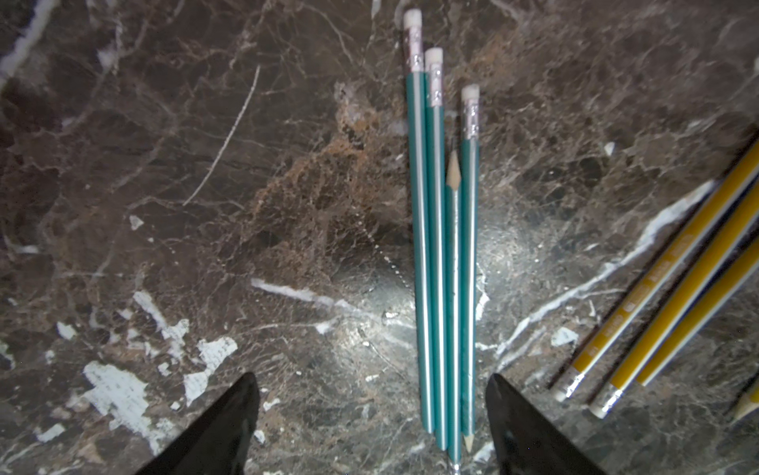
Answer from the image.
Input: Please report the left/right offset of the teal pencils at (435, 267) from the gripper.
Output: Right 3.1 cm.
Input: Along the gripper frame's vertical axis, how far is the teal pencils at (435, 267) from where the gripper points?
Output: Up 1.9 cm.
